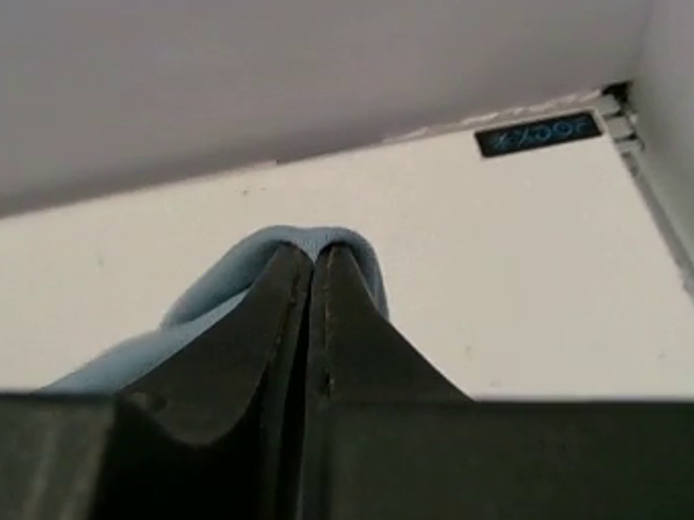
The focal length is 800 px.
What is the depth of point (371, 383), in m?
0.08
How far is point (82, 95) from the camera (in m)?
0.64
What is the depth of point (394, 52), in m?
0.67
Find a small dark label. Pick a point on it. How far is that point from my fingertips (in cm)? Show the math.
Where the fingertips would meet: at (316, 259), depth: about 14.9 cm
Small dark label: at (535, 134), depth: about 71.3 cm
Ahead = object depth - fingertip depth = 71.3 - 14.9 = 56.4 cm
Right of the fingertips: about 17.0 cm
Down from the fingertips: about -4.9 cm
Total distance = sqrt(ahead^2 + right^2 + down^2) = sqrt(56.4^2 + 17.0^2 + (-4.9)^2) = 59.1 cm
